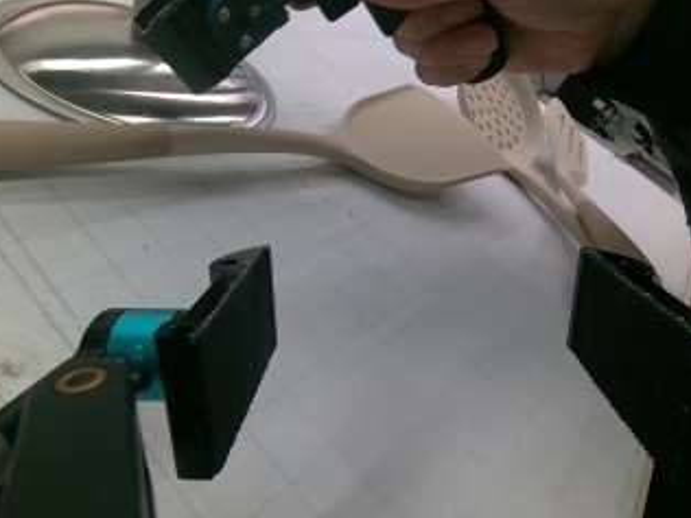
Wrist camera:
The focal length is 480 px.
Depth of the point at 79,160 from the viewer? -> 0.191 m
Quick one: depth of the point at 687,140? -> 0.201 m
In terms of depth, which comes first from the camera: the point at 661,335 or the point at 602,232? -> the point at 661,335
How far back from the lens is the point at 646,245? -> 0.388 m
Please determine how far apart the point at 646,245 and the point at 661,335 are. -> 0.377 m
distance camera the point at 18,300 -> 0.151 m
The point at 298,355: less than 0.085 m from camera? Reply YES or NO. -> NO
